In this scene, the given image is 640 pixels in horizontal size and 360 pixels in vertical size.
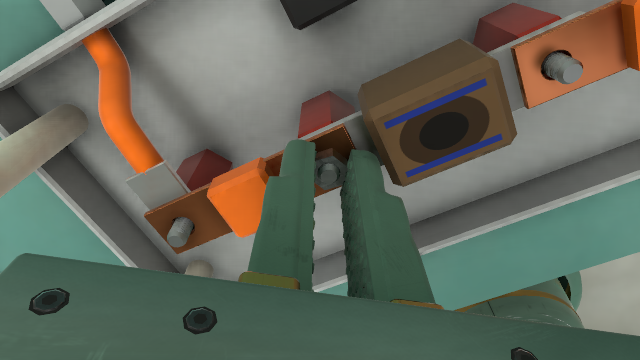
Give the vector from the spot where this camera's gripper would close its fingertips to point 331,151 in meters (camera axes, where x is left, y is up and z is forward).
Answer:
(-0.001, 0.006, -0.005)

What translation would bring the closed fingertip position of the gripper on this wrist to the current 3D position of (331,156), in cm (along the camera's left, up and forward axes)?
(-0.1, 0.4, -0.8)

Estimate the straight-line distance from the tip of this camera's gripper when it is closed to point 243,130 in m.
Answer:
0.07

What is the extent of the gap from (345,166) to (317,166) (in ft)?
0.03

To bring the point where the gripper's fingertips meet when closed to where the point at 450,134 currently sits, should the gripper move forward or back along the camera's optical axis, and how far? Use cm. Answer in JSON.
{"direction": "back", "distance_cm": 1.8}

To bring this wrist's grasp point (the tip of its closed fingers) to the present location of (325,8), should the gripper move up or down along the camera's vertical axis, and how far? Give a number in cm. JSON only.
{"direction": "up", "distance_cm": 5.9}

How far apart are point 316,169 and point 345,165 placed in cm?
1.1

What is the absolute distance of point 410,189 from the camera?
0.22 meters

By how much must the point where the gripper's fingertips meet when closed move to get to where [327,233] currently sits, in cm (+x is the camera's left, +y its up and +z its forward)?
(-0.1, -3.6, 8.0)

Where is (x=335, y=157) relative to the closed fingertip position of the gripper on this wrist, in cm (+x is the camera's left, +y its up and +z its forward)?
(-0.2, 0.4, -0.8)

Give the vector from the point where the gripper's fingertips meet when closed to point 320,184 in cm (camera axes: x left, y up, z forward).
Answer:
(0.3, -0.6, -0.2)

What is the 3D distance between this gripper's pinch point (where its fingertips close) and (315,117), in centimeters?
2.5

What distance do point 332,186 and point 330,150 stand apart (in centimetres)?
1.4

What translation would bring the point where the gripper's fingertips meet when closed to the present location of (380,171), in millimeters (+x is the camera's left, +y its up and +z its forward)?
(-18, -2, -16)

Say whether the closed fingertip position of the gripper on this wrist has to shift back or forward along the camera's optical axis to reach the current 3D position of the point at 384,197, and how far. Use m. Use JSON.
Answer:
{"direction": "back", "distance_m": 0.032}

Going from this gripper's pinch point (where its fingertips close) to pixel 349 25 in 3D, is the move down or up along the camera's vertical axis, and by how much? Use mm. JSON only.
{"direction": "up", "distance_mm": 63}

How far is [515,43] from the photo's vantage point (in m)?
0.14

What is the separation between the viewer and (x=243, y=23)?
0.17 m

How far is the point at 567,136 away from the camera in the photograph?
20.1cm

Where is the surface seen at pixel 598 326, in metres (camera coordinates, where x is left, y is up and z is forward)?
(-1.023, -0.538, 1.460)
